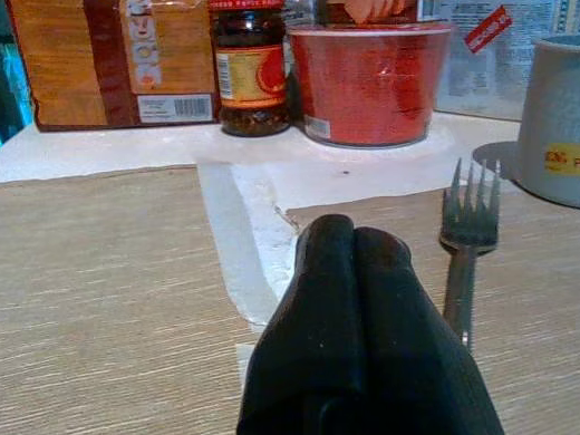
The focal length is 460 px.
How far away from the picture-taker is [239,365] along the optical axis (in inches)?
5.69

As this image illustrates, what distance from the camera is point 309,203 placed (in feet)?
0.828

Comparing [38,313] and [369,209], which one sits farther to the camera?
[369,209]

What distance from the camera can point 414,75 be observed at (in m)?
0.315

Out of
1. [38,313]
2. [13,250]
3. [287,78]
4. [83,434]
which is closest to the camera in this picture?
[83,434]

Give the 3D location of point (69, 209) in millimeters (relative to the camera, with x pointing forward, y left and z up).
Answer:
(257, 122, 5)

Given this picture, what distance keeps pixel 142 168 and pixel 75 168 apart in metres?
0.052

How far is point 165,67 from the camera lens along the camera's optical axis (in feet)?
1.275

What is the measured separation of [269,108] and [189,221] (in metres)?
0.163

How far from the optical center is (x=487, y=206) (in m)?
0.235

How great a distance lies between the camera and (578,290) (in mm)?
168

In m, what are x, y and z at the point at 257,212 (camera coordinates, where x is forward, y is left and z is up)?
(0.245, 0.017, 0.003)

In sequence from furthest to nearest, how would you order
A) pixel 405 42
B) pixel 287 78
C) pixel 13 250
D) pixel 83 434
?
pixel 287 78 → pixel 405 42 → pixel 13 250 → pixel 83 434

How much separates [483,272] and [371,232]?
106 millimetres

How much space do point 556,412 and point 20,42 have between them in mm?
432

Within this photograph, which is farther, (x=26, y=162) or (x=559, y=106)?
(x=26, y=162)

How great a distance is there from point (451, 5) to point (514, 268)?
28.1 centimetres

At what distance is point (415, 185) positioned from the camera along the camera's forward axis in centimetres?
26.9

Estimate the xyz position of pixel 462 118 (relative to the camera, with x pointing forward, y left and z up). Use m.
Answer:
(0.406, -0.158, 0.090)

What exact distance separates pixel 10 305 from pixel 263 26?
0.259 m

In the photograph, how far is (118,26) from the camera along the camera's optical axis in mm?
371

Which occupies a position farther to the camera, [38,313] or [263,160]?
[263,160]

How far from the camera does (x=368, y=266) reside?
8.3 centimetres
